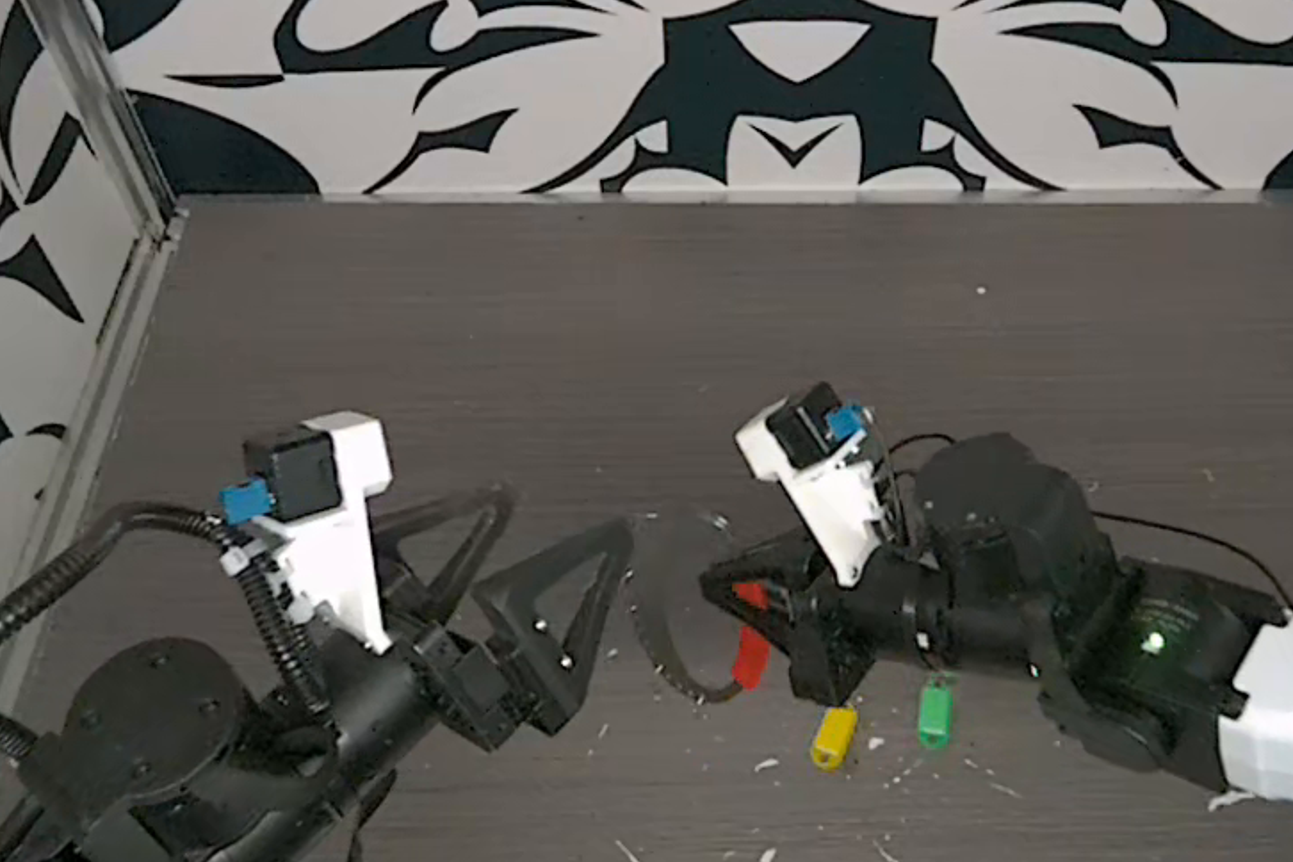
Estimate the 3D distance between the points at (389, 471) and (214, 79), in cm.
73.1
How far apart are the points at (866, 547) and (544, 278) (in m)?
0.662
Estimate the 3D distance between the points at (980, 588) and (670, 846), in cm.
38.4
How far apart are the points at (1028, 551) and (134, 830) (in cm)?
35.0
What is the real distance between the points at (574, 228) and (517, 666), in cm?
75.3
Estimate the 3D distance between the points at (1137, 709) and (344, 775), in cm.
31.9
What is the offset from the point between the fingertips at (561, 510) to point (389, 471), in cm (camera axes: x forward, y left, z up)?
-7.9, 5.8, 2.5
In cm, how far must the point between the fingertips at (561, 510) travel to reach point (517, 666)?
10.5
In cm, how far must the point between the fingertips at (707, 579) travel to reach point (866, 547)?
11.1
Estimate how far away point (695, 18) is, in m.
1.129
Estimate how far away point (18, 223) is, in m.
1.065
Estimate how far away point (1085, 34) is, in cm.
114.7
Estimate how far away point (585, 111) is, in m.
1.201
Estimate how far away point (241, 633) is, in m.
0.496
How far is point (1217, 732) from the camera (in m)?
0.539
